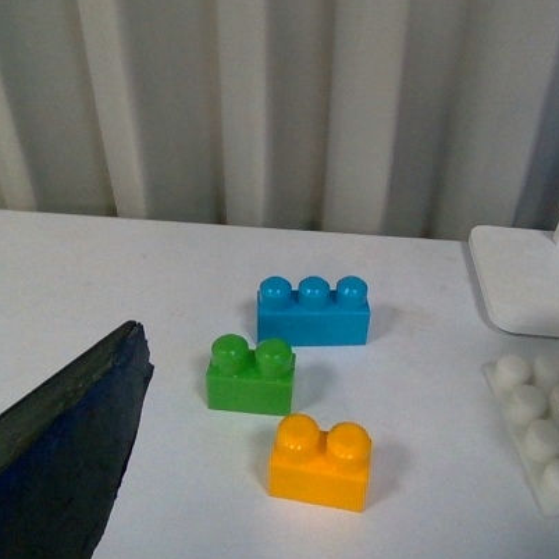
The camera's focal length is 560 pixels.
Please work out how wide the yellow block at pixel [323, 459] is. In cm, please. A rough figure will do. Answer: 6 cm.
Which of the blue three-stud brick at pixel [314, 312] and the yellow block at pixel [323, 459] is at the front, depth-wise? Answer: The yellow block.
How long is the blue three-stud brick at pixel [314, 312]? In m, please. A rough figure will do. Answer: 0.10 m.
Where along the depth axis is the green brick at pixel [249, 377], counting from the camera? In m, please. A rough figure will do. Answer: 0.41 m.
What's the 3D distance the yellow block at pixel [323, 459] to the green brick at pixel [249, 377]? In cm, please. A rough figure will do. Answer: 9 cm.
